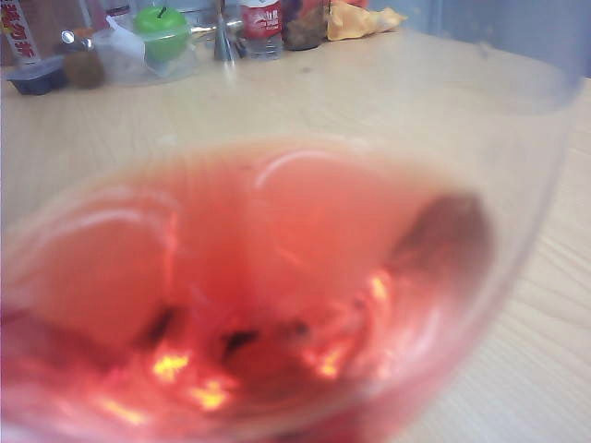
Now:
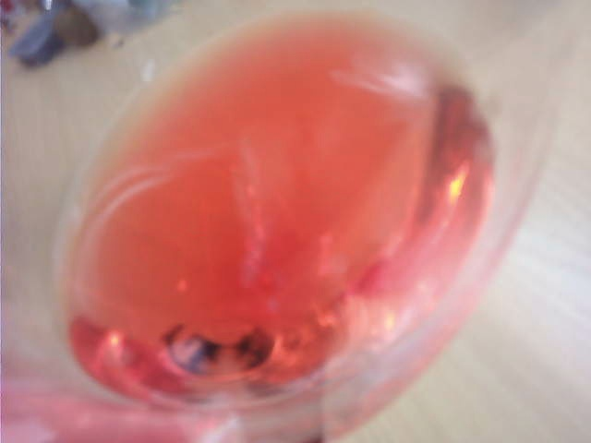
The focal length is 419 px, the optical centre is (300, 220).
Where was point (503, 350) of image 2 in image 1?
[496, 390]
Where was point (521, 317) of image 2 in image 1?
[518, 358]
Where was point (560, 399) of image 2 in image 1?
out of view
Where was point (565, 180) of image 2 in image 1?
[560, 242]
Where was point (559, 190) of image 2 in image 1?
[554, 249]
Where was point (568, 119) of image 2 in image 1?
[559, 198]
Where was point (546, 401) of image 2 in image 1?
out of view
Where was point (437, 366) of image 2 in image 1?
[409, 399]
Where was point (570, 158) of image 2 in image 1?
[563, 226]
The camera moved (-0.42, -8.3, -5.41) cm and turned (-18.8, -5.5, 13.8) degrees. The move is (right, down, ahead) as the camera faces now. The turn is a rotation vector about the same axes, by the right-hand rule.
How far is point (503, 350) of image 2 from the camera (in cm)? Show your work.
Match in image 1: (496, 390)
Lens distortion: small
Without the rotation = (496, 390) rotated by (18.8, 5.5, -13.8) degrees = (553, 195)
Parallax in y = 195 - 350 = -155 px
Pixels from centre = 195 - 220 = -25 px
Depth = (focal length * move down - pixels from centre * move ahead) / parallax = (419 * (-8.3) - (-25) * (-5.41)) / (-155) = (-3477.7 - 135.25) / (-155) = -3612.95 / (-155) = 23.3 cm
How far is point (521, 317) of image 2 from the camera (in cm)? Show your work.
Match in image 1: (518, 358)
Lens distortion: small
Without the rotation = (518, 358) rotated by (18.8, 5.5, -13.8) degrees = (575, 159)
Parallax in y = 159 - 317 = -158 px
Pixels from centre = 159 - 220 = -61 px
Depth = (focal length * move down - pixels from centre * move ahead) / parallax = (419 * (-8.3) - (-61) * (-5.41)) / (-158) = (-3477.7 - 330.01) / (-158) = -3807.71 / (-158) = 24.1 cm
